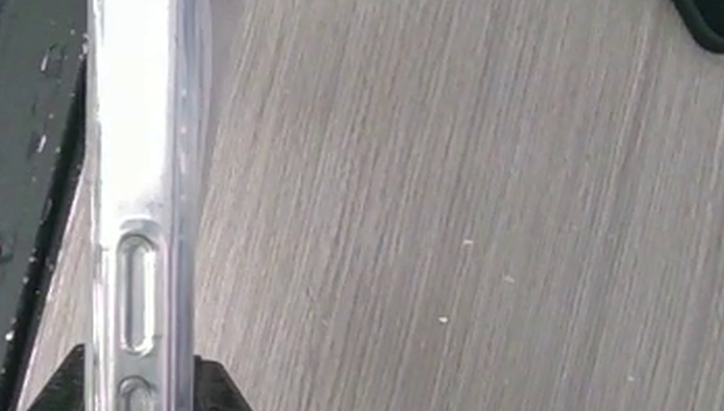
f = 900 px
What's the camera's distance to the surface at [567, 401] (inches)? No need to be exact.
16 in

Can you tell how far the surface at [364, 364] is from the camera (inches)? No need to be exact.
15 in

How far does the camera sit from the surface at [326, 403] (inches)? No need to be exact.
15 in

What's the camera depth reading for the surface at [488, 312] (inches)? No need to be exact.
16 in

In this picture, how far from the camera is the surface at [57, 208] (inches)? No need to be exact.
16 in

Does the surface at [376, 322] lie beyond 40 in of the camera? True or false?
false

